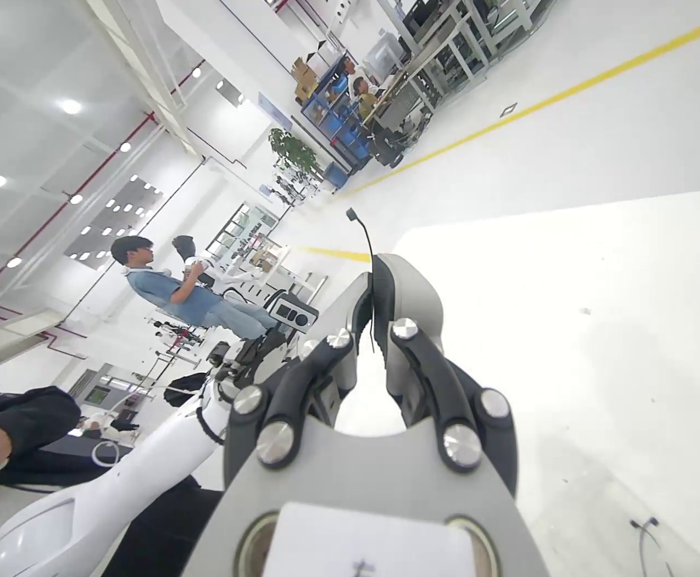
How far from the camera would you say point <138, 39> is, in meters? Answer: The camera is 3.657 meters from point <138, 39>.
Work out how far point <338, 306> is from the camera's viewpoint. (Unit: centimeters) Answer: About 10.2 centimeters from the camera.
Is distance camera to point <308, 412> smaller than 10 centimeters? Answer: Yes
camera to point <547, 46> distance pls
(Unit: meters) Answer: About 1.953 meters.
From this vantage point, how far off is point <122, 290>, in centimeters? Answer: About 547.1 centimeters from the camera.
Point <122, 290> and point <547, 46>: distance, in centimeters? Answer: It comes to 766.7 centimeters.
